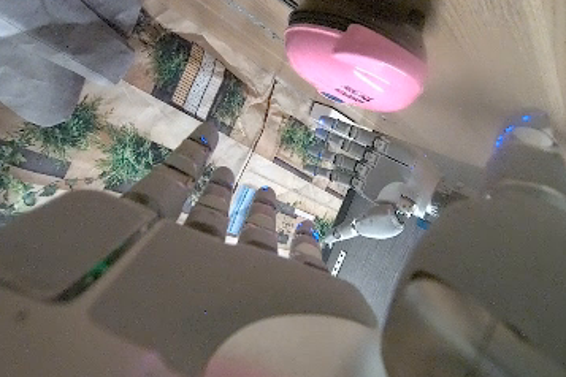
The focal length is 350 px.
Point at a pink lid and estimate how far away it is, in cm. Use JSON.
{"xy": [367, 73], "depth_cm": 24.0}
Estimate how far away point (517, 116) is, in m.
0.39
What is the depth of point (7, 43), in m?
0.54
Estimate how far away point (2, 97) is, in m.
0.54
